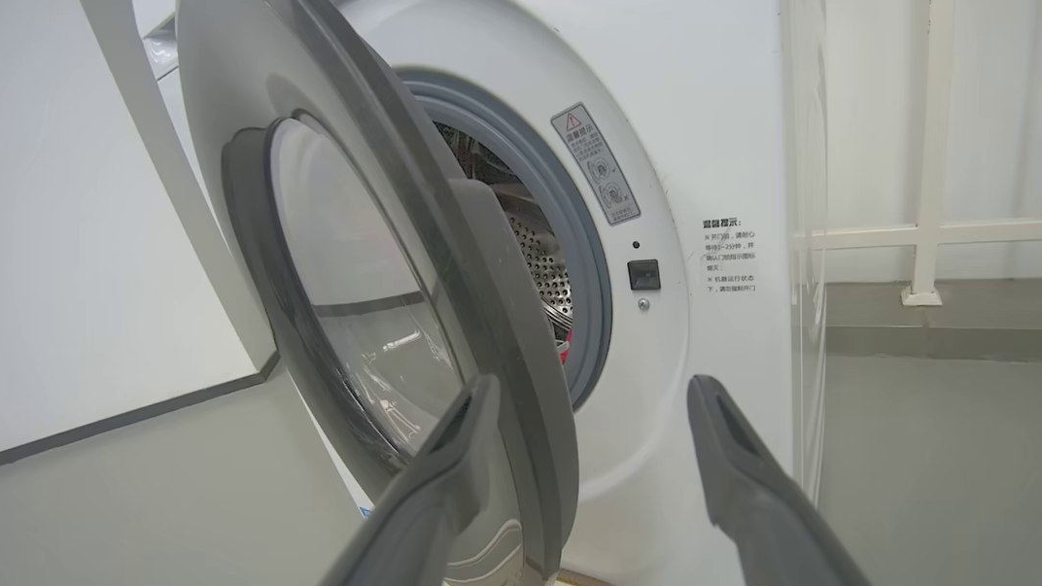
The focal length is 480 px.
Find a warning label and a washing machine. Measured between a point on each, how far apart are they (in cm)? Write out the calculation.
Warning label: pixel (575, 125), depth ≈ 30.9 cm
Washing machine: pixel (489, 135), depth ≈ 33.8 cm
Gap across the image ≈ 6.2 cm
Depth gap = 33.8 - 30.9 = 2.9 cm
Total distance = sqrt(gap across the image^2 + depth gap^2) = sqrt(6.2^2 + 2.9^2) = 6.8 cm
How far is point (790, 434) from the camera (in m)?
0.298
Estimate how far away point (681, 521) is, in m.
0.372
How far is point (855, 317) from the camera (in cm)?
86.7
